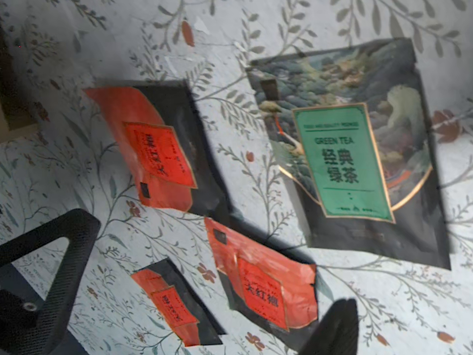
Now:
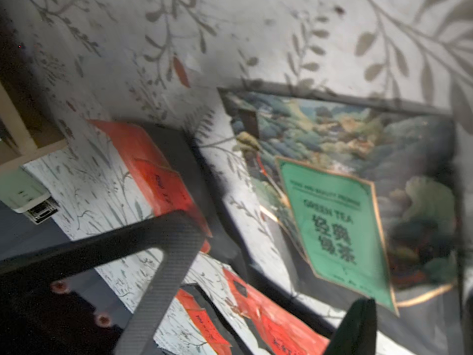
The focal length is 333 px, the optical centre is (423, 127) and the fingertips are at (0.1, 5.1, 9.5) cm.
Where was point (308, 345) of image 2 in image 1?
[283, 275]
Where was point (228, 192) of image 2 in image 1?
[216, 140]
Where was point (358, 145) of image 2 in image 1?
[353, 78]
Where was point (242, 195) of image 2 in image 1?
[231, 141]
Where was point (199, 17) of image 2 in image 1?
out of view
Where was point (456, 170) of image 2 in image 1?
[418, 73]
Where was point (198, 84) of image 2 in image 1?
[203, 42]
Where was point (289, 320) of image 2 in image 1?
[266, 255]
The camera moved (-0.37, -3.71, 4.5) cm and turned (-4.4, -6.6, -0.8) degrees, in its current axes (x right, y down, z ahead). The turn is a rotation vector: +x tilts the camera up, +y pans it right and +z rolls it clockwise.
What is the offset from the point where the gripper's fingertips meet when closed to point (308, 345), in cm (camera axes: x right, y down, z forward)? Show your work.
In image 1: (283, 275)
Lens distortion: small
With the camera's turn undone = (283, 275) rotated by (4.4, 6.6, 0.8) degrees = (328, 239)
Disparity in y = 239 - 345 = -106 px
Pixels from centre = 239 - 127 = 112 px
Depth = (focal length * move down - pixels from centre * move ahead) / disparity = (333 * (-3.71) - 112 * 4.5) / (-106) = (-1235.43 - 504) / (-106) = -1739.43 / (-106) = 16.4 cm
Right of the camera: about -5.6 cm
Down from the camera: about 10.0 cm
From the fingertips = (right, down, depth) - fingertips = (-5.6, 10.0, 16.4) - (0.1, 5.1, 9.5) = (-5.7, 4.9, 6.9) cm
Between the fingers? no
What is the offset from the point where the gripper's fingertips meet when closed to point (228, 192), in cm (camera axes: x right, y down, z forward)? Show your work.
In image 1: (216, 140)
Lens distortion: small
With the camera's turn undone = (216, 140) rotated by (4.4, 6.6, 0.8) degrees = (266, 112)
Disparity in y = 112 - 192 = -80 px
Pixels from centre = 112 - 127 = -15 px
Depth = (focal length * move down - pixels from centre * move ahead) / disparity = (333 * (-3.71) - (-15) * 4.5) / (-80) = (-1235.43 - (-67.5)) / (-80) = -1167.93 / (-80) = 14.6 cm
Right of the camera: about -8.5 cm
Down from the camera: about 2.7 cm
From the fingertips = (right, down, depth) - fingertips = (-8.5, 2.7, 14.6) - (0.1, 5.1, 9.5) = (-8.6, -2.4, 5.1) cm
Between the fingers? no
